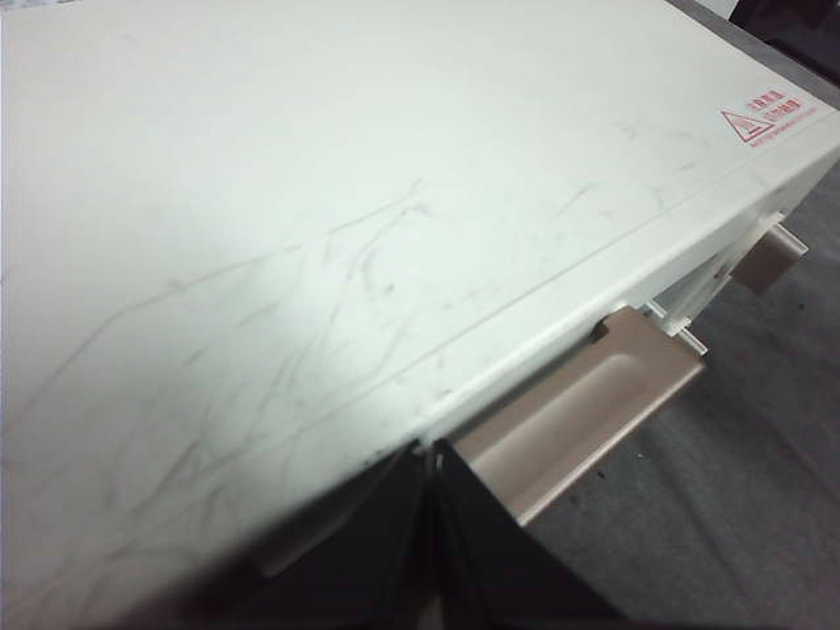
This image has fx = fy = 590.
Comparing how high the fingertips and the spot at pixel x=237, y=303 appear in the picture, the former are lower.
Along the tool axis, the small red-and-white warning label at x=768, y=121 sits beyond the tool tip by 0.129 meters.
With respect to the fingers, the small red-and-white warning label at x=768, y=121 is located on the right.
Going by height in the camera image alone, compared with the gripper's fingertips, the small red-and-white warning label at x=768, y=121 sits higher.
